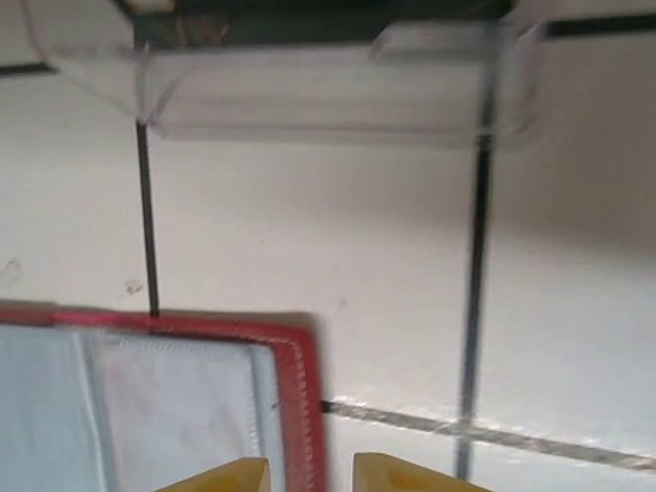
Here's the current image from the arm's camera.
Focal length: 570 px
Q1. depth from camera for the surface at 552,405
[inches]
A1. Depth: 5.6 in.

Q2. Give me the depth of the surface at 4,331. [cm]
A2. 19.8 cm, roughly.

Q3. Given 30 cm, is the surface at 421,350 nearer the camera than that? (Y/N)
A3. Y.

